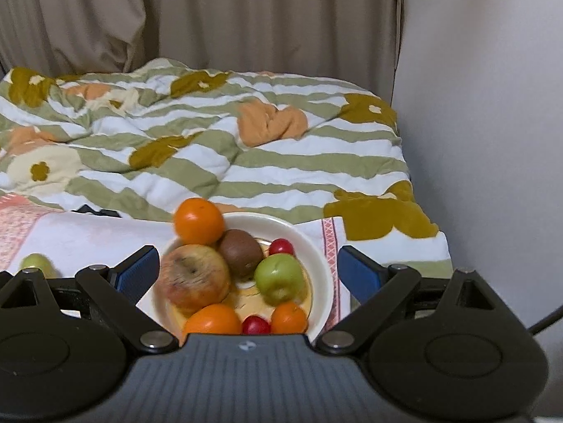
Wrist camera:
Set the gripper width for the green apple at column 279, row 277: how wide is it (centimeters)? approximately 5.0 cm
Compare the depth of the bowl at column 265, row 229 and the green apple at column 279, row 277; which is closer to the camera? the green apple
